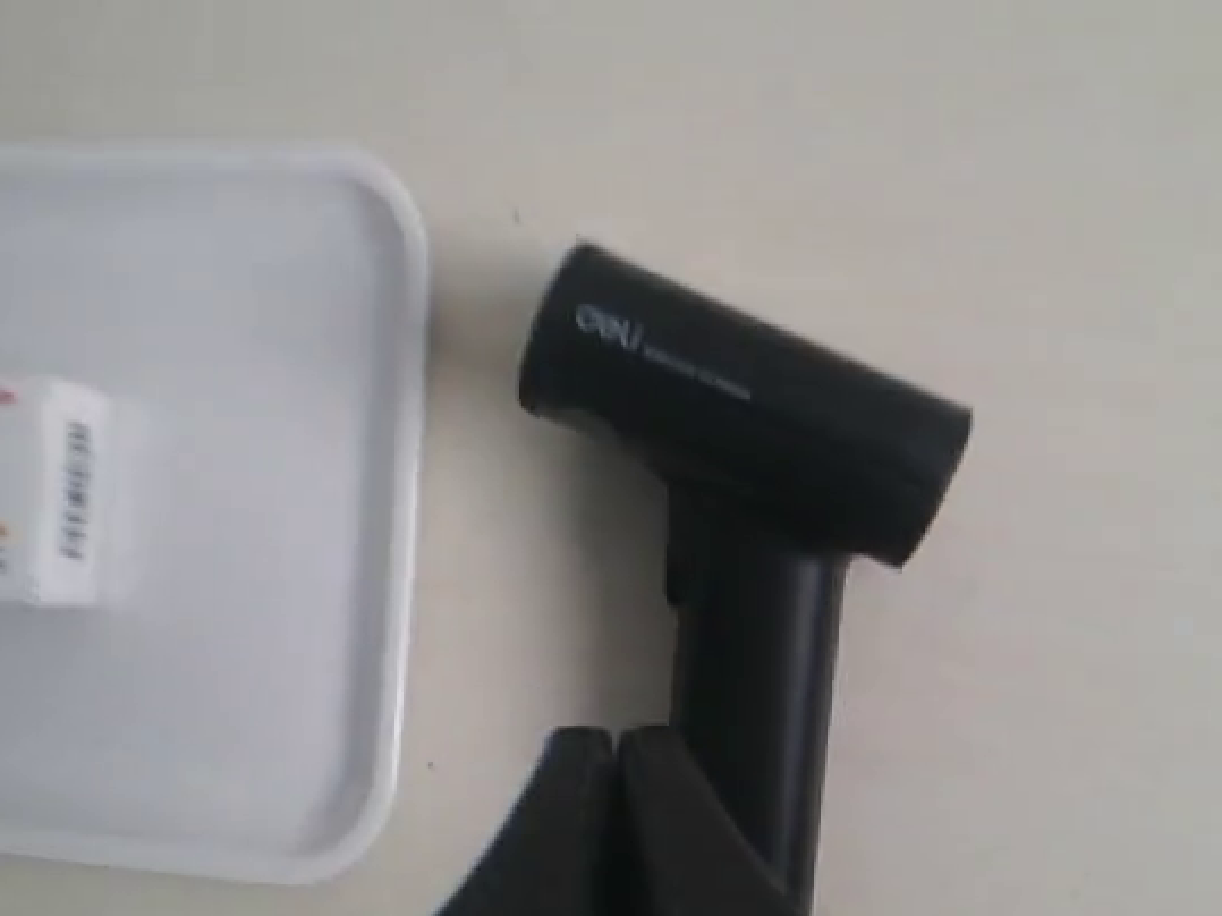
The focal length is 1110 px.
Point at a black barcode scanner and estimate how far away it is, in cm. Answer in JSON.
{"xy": [801, 459], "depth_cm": 23.3}
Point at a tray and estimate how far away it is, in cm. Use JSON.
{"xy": [200, 724], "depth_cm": 32.2}
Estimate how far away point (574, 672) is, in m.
0.30
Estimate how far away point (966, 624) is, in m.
0.29
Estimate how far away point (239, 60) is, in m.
0.33
